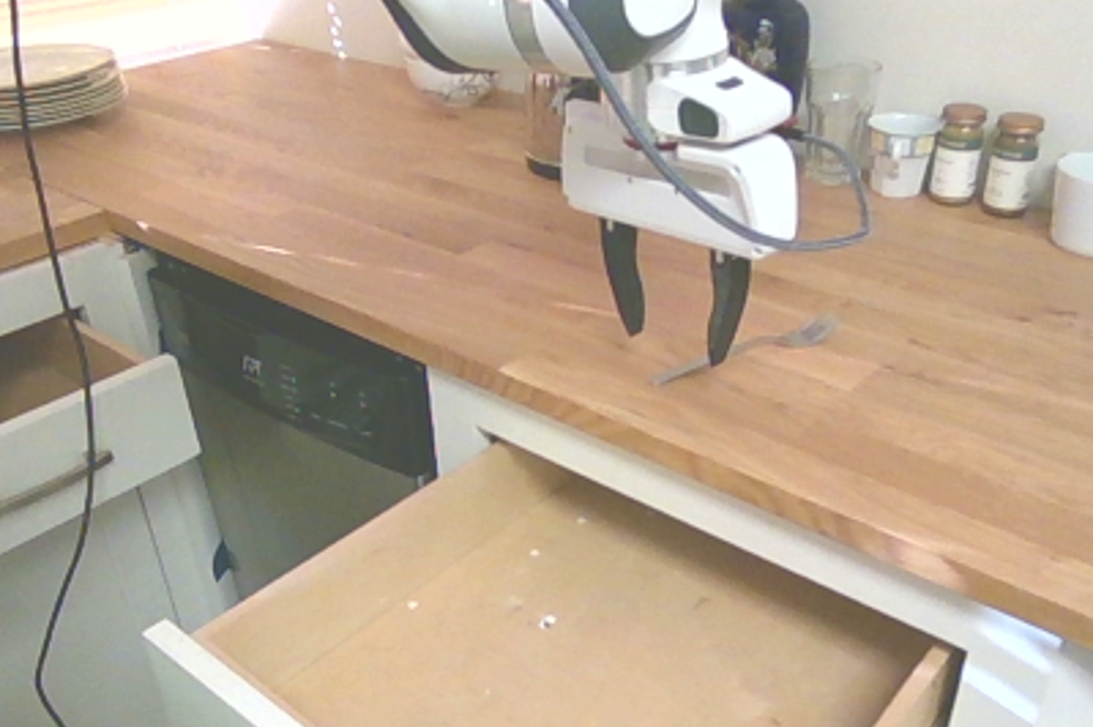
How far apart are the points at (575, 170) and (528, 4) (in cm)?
21.3
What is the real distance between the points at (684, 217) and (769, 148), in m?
0.080
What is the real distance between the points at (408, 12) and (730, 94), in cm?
20.4
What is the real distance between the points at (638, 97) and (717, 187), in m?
0.078
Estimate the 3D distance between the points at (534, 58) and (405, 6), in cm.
8.8
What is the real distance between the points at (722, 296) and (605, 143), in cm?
13.8
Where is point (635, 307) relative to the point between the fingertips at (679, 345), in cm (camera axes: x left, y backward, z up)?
3.3, -1.3, 3.1
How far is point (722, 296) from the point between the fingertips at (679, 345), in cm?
8.2
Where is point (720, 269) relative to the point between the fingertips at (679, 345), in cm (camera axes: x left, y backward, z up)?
-2.0, 8.1, 4.7
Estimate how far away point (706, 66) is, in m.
0.678
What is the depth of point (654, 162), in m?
0.735
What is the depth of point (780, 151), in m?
0.679
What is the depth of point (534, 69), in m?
0.632
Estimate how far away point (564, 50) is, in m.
0.597
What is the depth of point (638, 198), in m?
0.757
